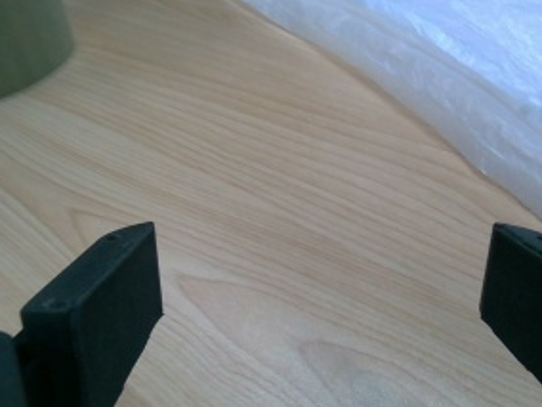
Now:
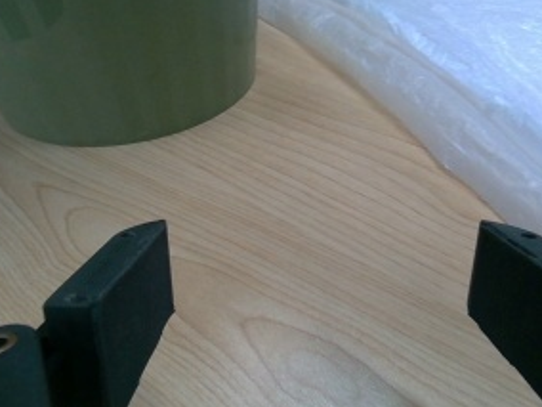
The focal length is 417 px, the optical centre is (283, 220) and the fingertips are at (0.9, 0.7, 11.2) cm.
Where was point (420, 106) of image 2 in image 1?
[452, 110]
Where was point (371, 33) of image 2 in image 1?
[391, 35]
